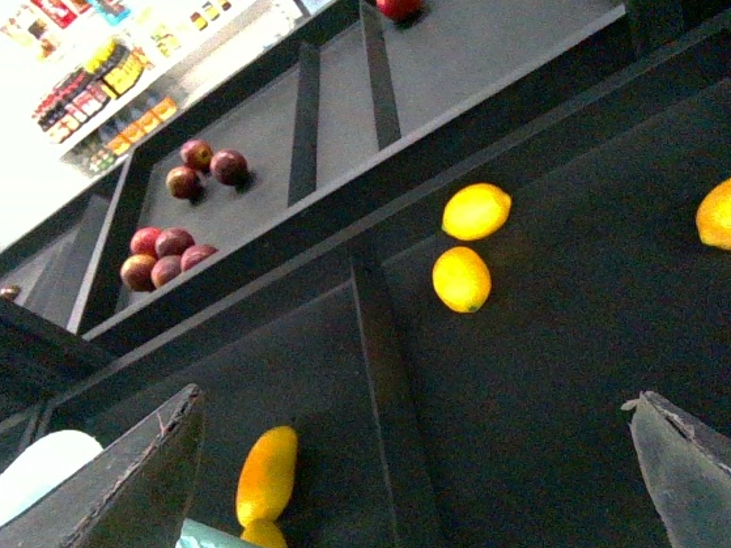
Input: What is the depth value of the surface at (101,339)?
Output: approximately 1.003 m
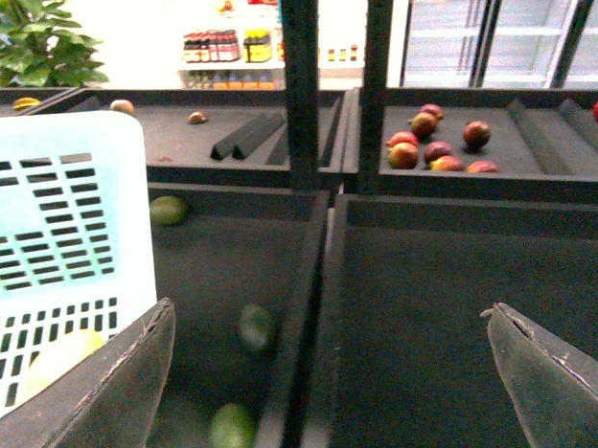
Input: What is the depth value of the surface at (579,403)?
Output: approximately 0.070 m
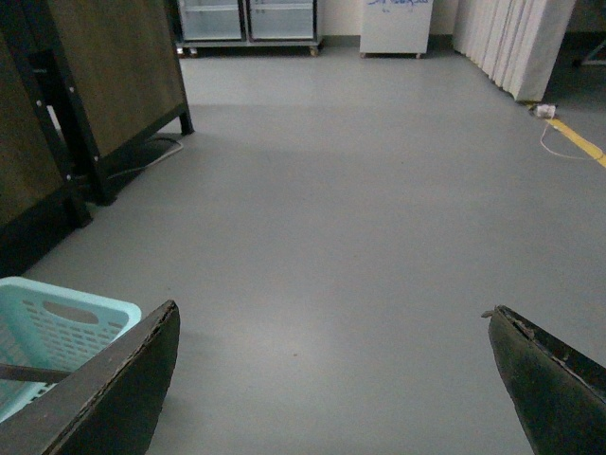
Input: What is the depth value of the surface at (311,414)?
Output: approximately 0.623 m
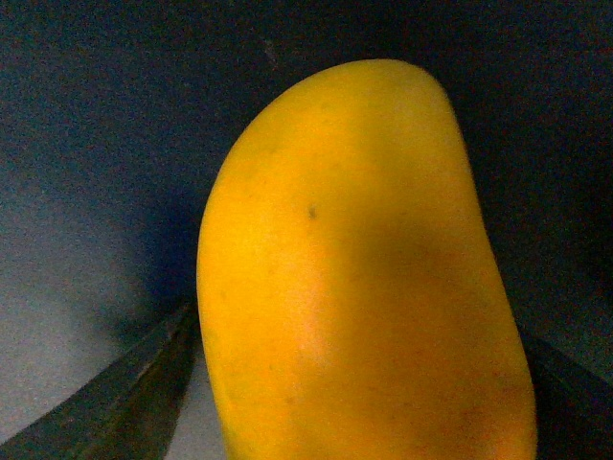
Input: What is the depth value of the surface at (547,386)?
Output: approximately 0.077 m
